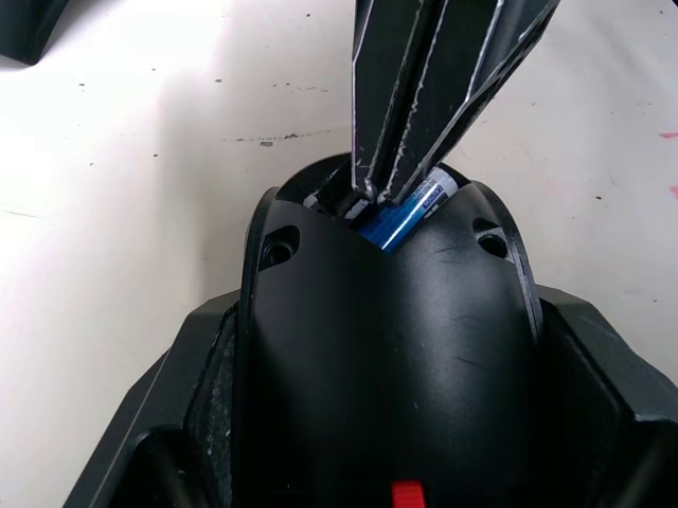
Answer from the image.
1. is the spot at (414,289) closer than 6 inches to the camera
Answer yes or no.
yes
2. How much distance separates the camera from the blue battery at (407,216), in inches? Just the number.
3.2
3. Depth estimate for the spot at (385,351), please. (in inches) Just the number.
2.8
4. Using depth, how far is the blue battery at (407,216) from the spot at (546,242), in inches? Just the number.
2.2
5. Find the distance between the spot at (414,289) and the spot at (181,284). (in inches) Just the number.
2.7
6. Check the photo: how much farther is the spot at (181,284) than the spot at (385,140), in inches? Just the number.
1.8
